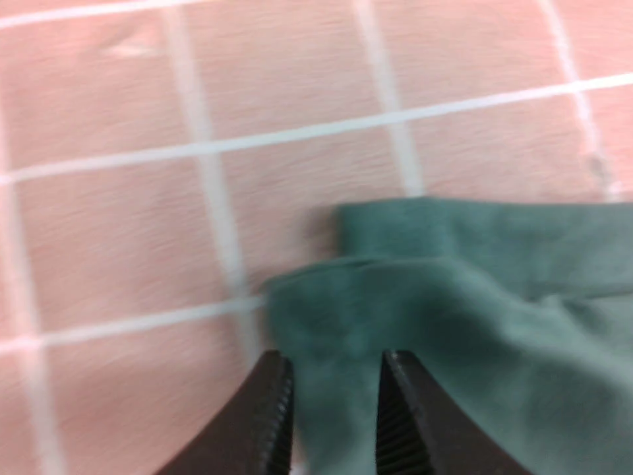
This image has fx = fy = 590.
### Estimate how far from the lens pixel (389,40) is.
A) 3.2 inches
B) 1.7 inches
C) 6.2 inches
C)

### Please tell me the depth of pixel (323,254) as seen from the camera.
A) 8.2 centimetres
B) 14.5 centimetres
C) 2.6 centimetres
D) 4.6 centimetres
B)

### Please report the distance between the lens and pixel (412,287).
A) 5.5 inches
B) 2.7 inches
A)

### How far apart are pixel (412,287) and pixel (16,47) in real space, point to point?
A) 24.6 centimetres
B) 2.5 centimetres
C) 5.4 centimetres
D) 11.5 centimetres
D)

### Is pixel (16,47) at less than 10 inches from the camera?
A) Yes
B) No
A)

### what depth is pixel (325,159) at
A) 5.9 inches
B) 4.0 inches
A)

